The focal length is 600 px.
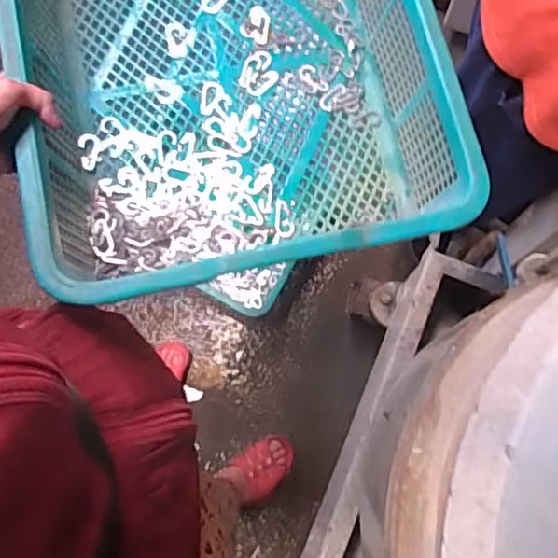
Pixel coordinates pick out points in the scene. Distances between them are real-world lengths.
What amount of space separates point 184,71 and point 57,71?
0.430 feet

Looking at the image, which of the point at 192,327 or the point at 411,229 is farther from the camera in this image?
the point at 192,327

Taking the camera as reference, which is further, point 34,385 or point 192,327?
point 192,327

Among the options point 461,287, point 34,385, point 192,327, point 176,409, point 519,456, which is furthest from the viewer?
point 192,327

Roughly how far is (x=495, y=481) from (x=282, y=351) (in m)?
1.017

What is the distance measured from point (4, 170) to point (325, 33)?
0.369m

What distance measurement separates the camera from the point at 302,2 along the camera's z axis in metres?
0.653

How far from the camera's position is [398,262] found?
1384 millimetres

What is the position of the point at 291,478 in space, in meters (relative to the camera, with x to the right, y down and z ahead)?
(0.029, 0.442, 1.356)

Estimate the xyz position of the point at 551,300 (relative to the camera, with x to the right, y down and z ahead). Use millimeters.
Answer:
(193, 15, 420)

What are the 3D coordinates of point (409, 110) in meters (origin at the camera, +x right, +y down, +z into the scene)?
(0.131, -0.170, 0.589)

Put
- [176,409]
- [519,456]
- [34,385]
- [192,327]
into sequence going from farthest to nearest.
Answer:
[192,327] → [176,409] → [519,456] → [34,385]

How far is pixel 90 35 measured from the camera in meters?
0.631

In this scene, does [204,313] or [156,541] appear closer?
[156,541]

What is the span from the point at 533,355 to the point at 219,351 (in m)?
1.047

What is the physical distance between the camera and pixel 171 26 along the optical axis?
2.084 feet

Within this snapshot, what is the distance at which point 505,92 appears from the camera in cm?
68.8

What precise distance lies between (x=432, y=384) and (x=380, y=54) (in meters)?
0.348

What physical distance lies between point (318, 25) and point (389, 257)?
2.621 feet

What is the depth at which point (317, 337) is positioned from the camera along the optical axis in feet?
4.741

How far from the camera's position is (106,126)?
61.1 cm

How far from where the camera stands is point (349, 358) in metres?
1.420

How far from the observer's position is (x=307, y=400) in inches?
55.84
